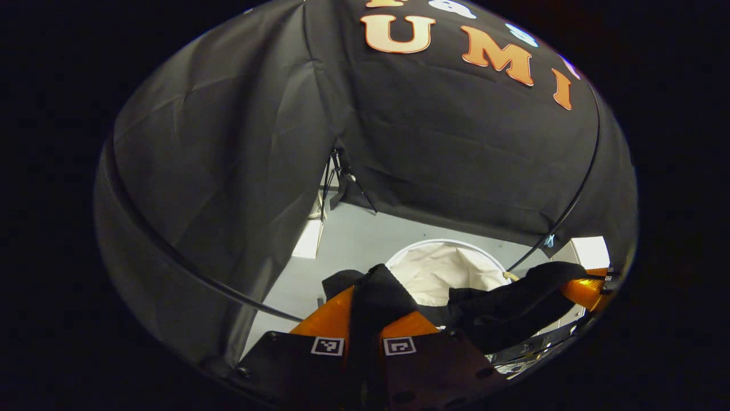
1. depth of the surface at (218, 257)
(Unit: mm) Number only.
500
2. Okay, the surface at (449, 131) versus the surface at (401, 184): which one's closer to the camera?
surface at (449, 131)
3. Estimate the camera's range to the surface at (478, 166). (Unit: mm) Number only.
690
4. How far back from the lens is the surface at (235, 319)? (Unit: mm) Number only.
547
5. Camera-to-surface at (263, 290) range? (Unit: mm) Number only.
737
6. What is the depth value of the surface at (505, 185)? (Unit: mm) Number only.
686
